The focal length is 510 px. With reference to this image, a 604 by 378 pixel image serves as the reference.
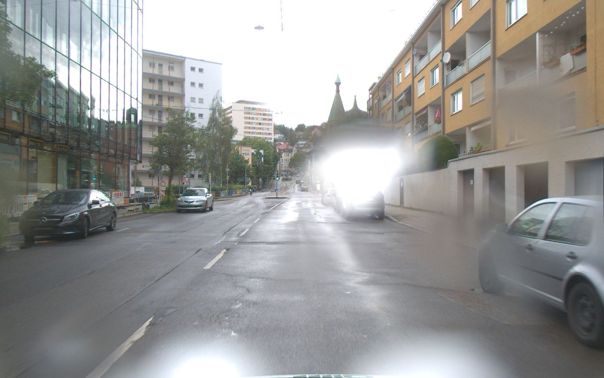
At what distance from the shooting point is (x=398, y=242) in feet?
48.6

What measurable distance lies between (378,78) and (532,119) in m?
44.0

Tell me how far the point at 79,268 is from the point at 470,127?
88.0ft

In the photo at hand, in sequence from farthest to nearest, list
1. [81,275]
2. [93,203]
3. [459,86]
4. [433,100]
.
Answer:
[433,100] > [459,86] > [93,203] > [81,275]

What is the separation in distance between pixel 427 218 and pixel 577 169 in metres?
9.97

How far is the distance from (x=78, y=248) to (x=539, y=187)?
13.9 m

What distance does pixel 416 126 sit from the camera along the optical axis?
45.4 m

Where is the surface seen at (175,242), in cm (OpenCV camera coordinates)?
(-372, 151, 1434)

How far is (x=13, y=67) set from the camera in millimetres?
11610

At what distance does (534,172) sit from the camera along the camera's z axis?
16.8 meters

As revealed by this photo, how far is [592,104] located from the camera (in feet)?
59.5

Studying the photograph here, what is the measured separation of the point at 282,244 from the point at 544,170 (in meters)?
8.75

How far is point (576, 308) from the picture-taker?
17.6 feet

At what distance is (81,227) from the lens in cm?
1490

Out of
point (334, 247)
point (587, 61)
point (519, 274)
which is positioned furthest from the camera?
point (587, 61)

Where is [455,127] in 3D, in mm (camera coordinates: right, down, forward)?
(9970, -3718, 34026)

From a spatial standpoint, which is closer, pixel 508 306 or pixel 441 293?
pixel 508 306

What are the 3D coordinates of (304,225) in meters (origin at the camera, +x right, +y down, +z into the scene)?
(-0.08, 1.48, 20.04)

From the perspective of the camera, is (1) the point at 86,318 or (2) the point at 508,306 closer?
(1) the point at 86,318

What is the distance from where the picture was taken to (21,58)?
11546 mm

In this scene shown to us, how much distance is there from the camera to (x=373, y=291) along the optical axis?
25.8 feet

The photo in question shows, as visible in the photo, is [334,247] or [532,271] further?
[334,247]

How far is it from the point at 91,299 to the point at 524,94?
22.3 metres
